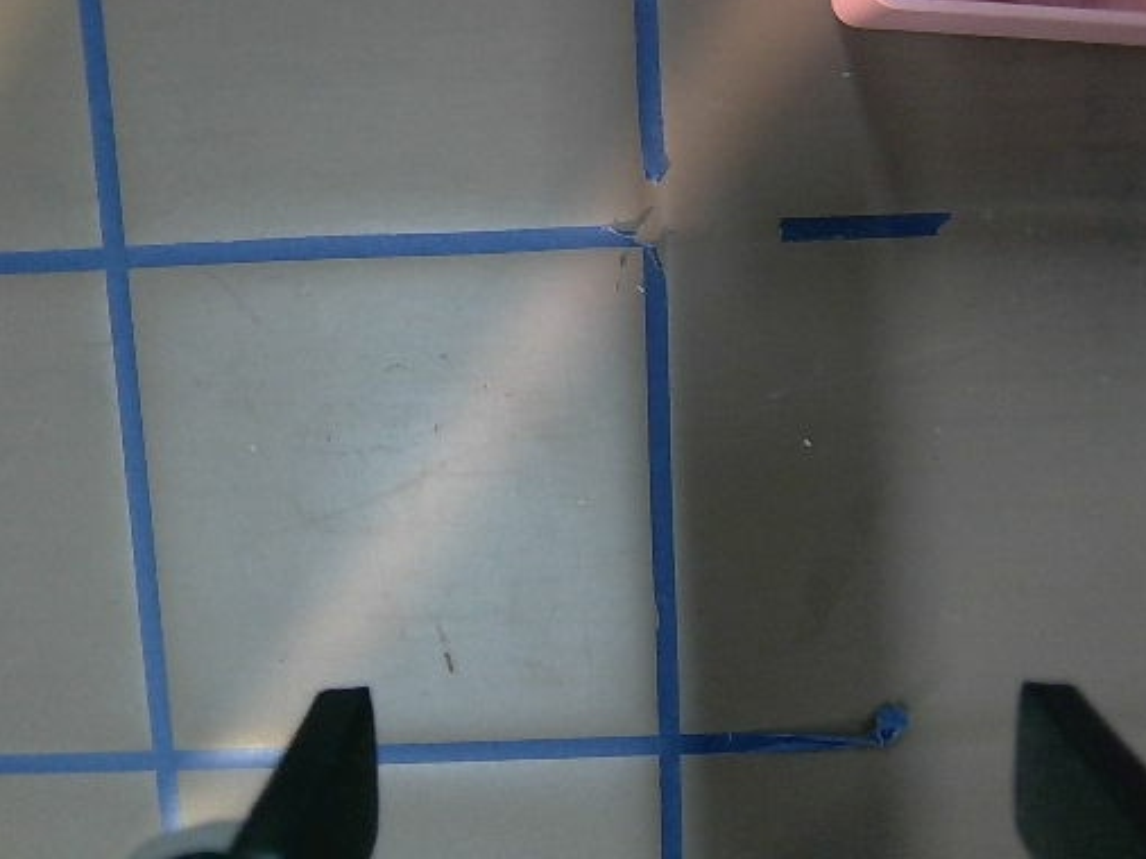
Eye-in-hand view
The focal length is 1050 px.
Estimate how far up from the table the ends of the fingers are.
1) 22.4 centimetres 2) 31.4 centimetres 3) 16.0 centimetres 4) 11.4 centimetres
2
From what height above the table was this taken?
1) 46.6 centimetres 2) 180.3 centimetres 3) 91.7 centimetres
1
